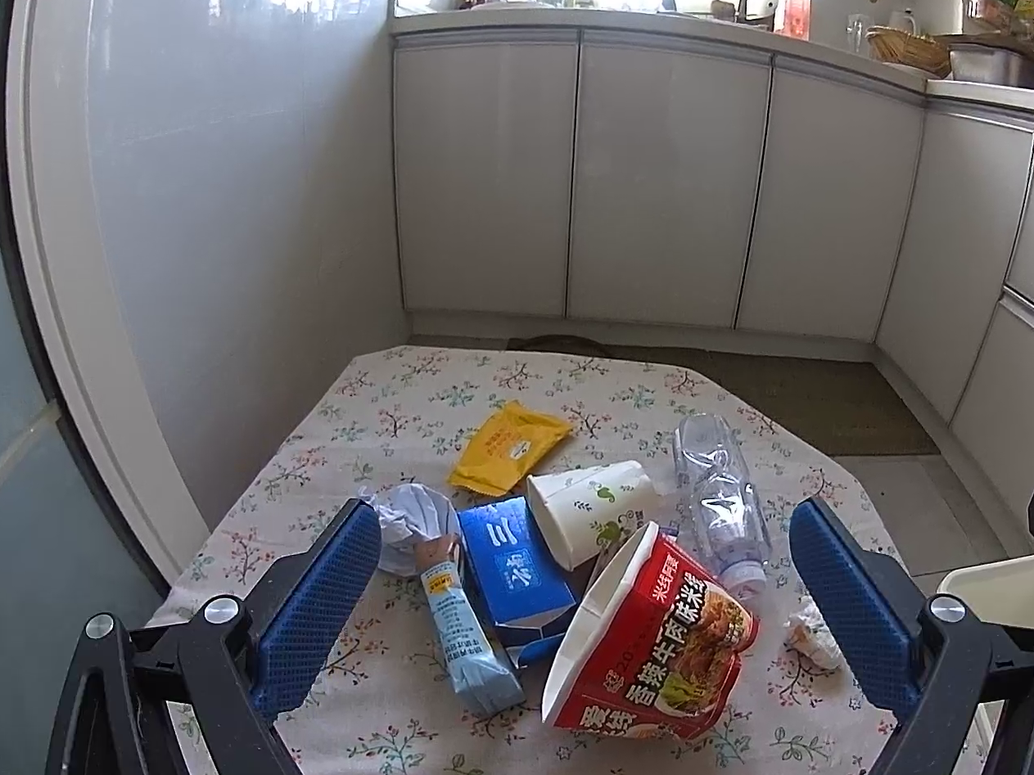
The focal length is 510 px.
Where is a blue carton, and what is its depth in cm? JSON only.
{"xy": [511, 568], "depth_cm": 32.0}
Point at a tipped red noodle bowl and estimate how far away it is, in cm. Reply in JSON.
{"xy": [654, 642], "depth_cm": 22.1}
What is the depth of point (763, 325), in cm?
116.5
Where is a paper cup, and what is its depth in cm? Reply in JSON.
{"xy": [593, 498], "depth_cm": 34.6}
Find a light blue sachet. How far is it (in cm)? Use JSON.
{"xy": [462, 637], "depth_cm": 25.6}
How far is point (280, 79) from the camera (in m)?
0.533
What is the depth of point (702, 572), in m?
0.272
